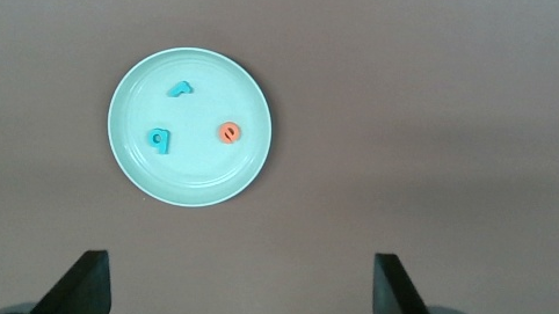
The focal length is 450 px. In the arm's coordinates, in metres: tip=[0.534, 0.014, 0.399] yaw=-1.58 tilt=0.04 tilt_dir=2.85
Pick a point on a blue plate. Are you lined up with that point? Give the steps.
Blue plate: pixel (173, 104)
Spot straight below the gripper: (267, 96)
Offset right in the picture ~ -0.118 m
Offset up in the picture ~ -0.007 m
Picture right, in the arm's axes = (cos(yaw), sin(yaw)) = (cos(-1.58), sin(-1.58)) = (-0.009, -1.000)
Picture up, in the arm's axes = (-sin(yaw), cos(yaw)) = (1.000, -0.009)
Move = offset right * picture right + offset up * picture up = -0.118 * (-0.009, -1.000) + (-0.007) * (1.000, -0.009) = (-0.006, 0.118) m
New position = tip + move = (0.534, 0.014) + (-0.006, 0.118) = (0.528, 0.132) m
Length of the move = sqrt((-0.006)**2 + 0.118**2) = 0.118 m
Lined up (within 0.02 m)? 0.118 >= 0.02, so no
